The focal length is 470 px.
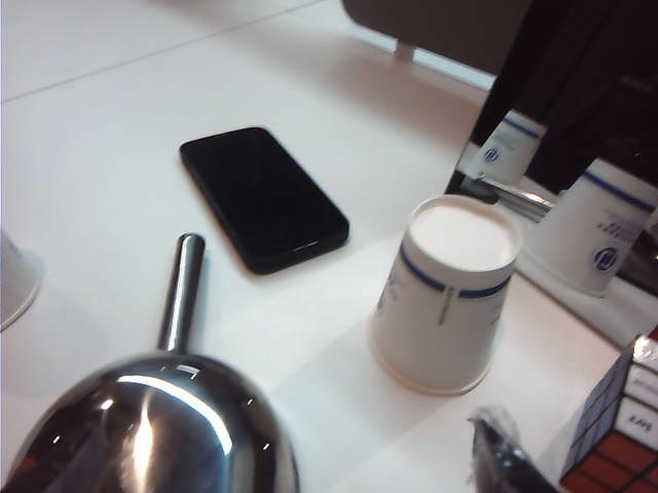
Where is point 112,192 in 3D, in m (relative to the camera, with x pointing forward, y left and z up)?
(0.359, 0.170, 0.040)

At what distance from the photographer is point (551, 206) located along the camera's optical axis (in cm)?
30.7

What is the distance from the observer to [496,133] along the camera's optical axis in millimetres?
321

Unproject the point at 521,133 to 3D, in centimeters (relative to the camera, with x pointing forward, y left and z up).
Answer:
(31.0, -12.3, 7.4)

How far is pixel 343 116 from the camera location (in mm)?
460

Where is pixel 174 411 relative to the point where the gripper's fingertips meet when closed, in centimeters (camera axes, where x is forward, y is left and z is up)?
(9.5, 5.6, -3.1)

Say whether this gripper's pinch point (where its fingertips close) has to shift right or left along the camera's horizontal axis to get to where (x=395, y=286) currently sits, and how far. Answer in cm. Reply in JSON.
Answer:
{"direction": "right", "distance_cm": 4.0}

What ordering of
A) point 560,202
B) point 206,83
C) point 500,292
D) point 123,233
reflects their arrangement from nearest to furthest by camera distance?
point 500,292 < point 560,202 < point 123,233 < point 206,83

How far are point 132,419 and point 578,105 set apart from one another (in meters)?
0.289

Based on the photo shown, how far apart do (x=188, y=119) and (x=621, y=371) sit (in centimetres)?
39.1

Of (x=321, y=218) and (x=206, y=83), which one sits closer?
(x=321, y=218)

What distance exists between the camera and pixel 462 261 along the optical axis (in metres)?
0.208

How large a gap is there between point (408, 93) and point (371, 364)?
1.094ft

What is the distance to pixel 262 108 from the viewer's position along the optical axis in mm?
463

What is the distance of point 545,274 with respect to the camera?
0.315m

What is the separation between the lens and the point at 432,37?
51.3 cm

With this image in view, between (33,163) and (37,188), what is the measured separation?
0.034 metres

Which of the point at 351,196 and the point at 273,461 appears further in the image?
the point at 351,196

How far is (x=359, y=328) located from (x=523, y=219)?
0.453 ft

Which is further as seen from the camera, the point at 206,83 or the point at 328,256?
the point at 206,83

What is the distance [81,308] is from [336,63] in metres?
0.395

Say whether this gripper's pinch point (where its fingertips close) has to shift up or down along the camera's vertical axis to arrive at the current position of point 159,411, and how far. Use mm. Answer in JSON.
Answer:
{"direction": "down", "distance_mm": 30}

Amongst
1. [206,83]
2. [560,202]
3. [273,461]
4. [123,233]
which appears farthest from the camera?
[206,83]

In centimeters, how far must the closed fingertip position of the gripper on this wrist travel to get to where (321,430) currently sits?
15.4

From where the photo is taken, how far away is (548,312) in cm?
30.2

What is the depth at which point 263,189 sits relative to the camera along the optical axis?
0.355 metres

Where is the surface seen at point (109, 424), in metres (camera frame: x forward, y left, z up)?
(0.187, 0.090, -0.072)
